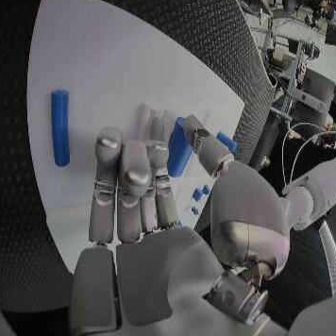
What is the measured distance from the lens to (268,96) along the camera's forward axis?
1.312ft

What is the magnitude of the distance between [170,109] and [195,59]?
0.213 feet

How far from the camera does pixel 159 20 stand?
0.092 meters

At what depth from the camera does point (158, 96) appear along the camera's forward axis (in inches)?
5.30

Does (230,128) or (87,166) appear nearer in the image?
(87,166)

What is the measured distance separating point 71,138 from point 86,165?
0.096 ft

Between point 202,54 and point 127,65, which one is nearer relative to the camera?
point 127,65

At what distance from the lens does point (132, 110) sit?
125 millimetres

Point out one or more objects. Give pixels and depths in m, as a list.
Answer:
- blue cylindrical peg [179,148]: 0.150 m

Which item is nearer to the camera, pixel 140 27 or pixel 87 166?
pixel 140 27

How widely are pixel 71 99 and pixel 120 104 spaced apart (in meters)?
0.047

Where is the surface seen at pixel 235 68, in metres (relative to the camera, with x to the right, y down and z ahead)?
(0.132, -0.157, 0.195)

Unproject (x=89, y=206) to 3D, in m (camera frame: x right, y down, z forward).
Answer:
(-0.101, 0.041, 0.145)

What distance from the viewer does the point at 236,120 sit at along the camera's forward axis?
28.0 centimetres

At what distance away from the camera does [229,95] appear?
0.712ft

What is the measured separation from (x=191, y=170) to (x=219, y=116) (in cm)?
10.1

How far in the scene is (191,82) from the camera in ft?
0.496

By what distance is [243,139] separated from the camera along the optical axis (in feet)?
1.266
